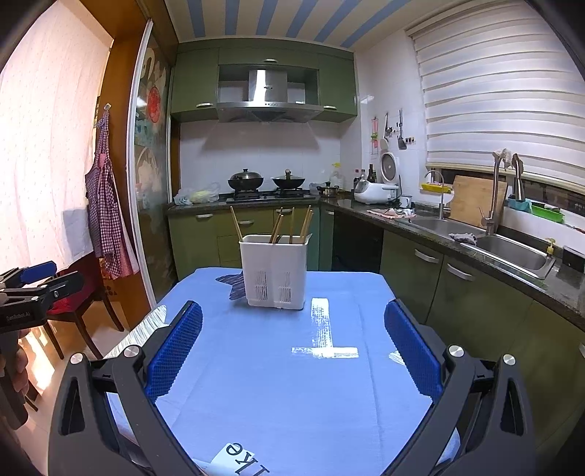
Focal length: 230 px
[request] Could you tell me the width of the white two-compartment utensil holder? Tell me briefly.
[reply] roughly 140 millimeters
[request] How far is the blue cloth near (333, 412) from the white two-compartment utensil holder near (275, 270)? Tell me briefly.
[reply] It's about 311 millimeters.
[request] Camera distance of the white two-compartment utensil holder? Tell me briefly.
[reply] I'd say 482 millimeters.
